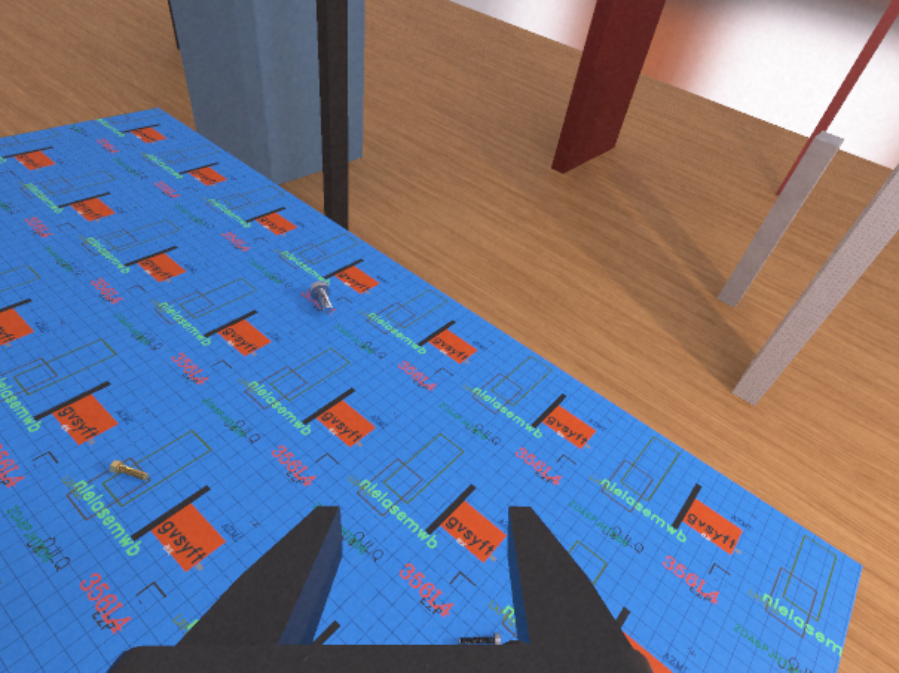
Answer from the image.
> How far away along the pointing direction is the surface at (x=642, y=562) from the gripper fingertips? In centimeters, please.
26.8 centimeters
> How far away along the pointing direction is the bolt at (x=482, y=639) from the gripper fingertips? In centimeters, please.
19.6 centimeters
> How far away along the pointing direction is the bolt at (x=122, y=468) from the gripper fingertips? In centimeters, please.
27.4 centimeters
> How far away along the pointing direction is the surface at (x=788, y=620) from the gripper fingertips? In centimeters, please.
24.1 centimeters
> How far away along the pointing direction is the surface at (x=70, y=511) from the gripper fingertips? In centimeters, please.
24.4 centimeters
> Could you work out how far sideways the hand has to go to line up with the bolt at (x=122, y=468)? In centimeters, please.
left by 26.4 centimeters
